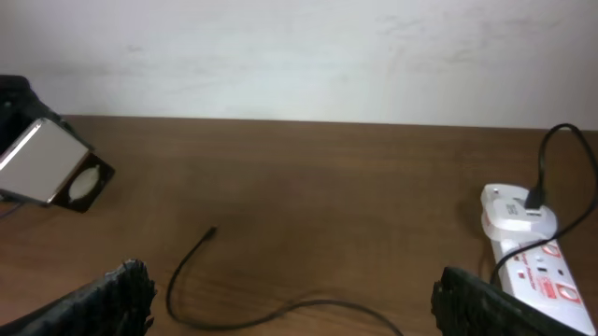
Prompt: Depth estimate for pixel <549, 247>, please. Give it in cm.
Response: 35.3 centimeters

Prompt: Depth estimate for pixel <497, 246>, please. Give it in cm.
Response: 36.8 centimeters

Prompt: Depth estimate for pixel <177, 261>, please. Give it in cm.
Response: 42.8 centimeters

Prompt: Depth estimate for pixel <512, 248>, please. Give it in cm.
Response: 35.6 centimeters

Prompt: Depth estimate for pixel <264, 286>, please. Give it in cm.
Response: 38.4 centimeters

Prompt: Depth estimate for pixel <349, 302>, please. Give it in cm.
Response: 35.7 centimeters

